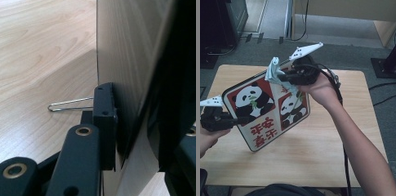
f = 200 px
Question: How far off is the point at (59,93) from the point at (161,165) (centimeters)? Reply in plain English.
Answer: approx 24.6 cm

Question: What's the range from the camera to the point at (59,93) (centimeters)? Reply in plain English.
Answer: It's roughly 30.5 cm from the lens.

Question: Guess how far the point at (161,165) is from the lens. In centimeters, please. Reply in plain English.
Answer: It's 7.5 cm away.

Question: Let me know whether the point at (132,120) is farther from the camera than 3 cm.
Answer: yes

